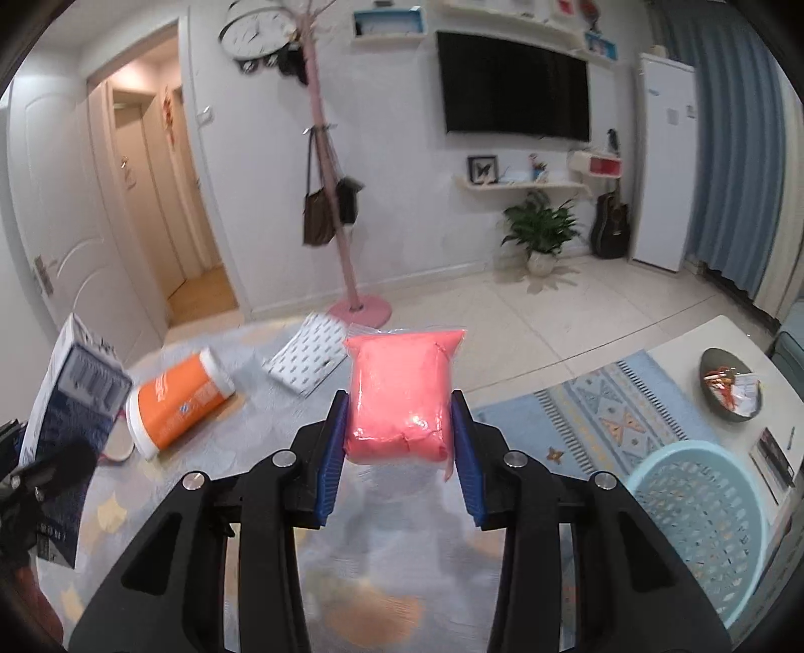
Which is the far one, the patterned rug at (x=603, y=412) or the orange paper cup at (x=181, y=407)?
patterned rug

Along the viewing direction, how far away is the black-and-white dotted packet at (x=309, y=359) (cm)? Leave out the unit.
27.9

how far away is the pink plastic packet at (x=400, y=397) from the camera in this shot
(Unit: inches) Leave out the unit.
4.3

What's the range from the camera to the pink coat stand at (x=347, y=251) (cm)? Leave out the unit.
149.0

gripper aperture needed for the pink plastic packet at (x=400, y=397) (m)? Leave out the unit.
0.037

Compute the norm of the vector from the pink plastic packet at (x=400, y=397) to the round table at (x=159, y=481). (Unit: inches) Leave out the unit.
10.4

